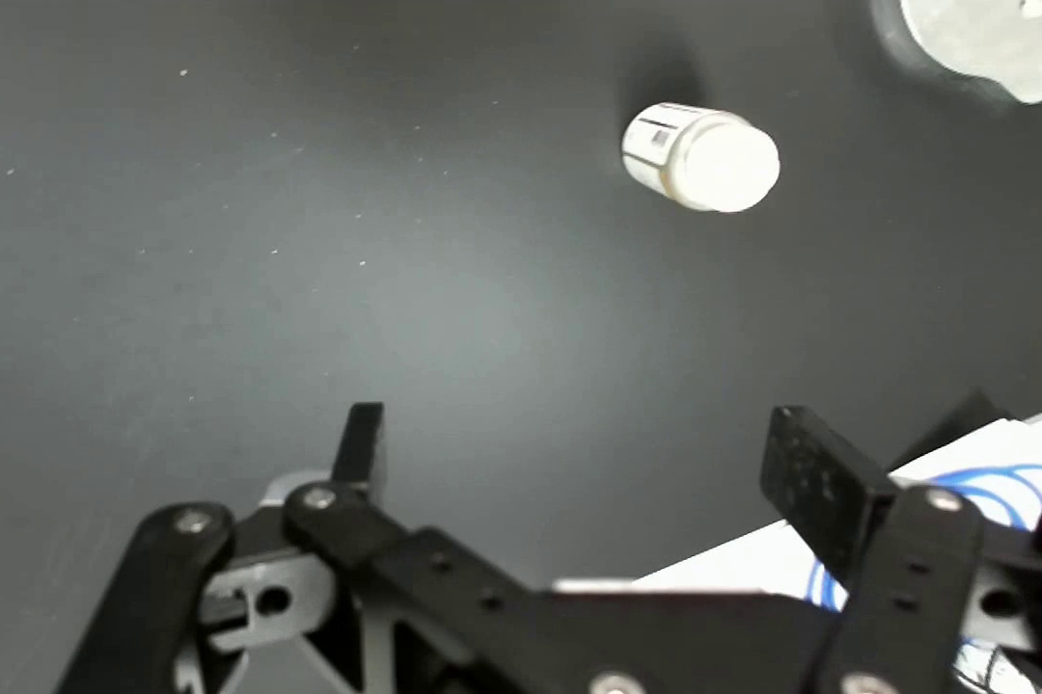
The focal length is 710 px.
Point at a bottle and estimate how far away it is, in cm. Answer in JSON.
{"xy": [699, 158], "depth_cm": 35.3}
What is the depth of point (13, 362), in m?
0.467
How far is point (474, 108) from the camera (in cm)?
43.2
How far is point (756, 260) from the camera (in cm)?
49.0
